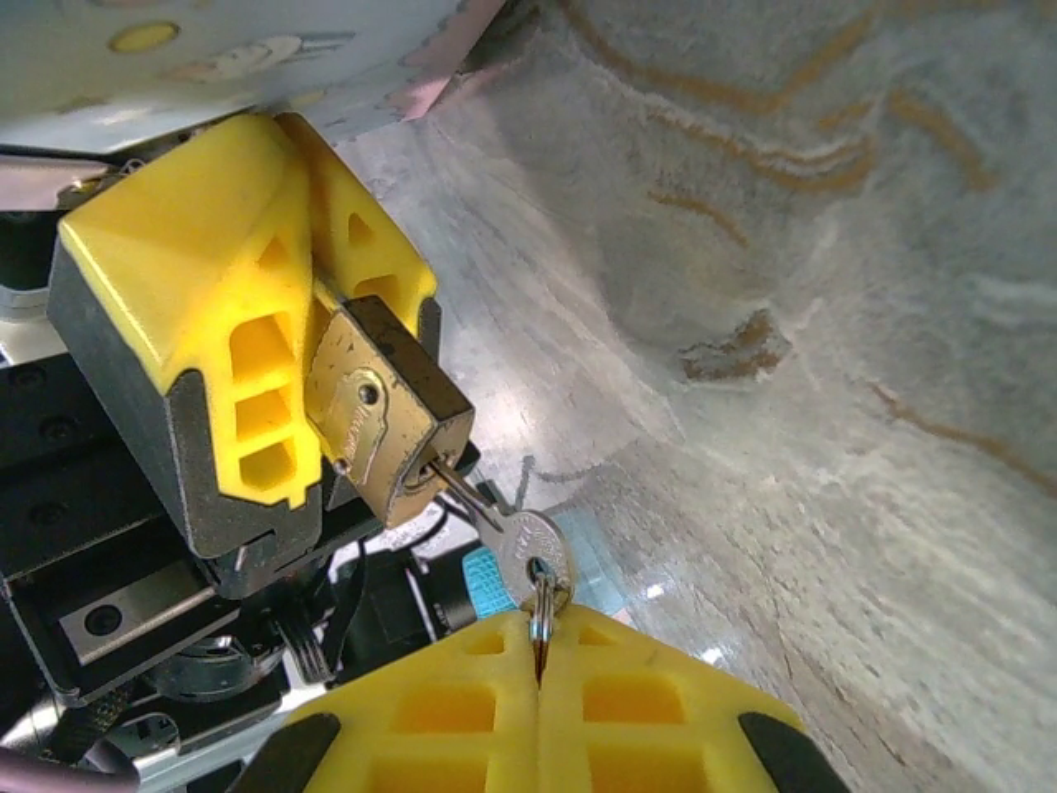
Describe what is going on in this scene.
A yellow gripper at the bottom edge is holding the ring of a key that is in a brass padlock. Another yellow and black gripper on the left is holding the padlock. They are above a grey stone-patterned surface, with black mechanical parts on the left.
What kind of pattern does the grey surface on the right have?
It has a marbled stone pattern with orange-brown veins.
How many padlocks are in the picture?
Just one.
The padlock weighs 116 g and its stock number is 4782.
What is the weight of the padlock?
116 g
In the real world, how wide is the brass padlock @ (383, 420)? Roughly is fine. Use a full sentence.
The estimated width of the brass padlock @ (383, 420) is 0.03 m.
